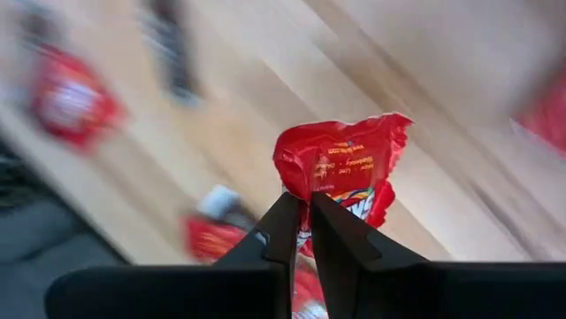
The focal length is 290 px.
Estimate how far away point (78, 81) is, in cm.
23.6
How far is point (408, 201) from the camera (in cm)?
18.7
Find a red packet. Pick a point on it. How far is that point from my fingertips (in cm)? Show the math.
Where the fingertips would meet: at (310, 208), depth ≈ 10.9 cm
Red packet: at (75, 109), depth ≈ 24.7 cm
Forward = object depth - fingertip depth = 24.7 - 10.9 = 13.8 cm
Right of the fingertips ≈ -18.9 cm
Down from the fingertips ≈ -6.1 cm
Distance = sqrt(forward^2 + right^2 + down^2) = sqrt(13.8^2 + (-18.9)^2 + (-6.1)^2) = 24.2 cm
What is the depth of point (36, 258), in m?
0.310
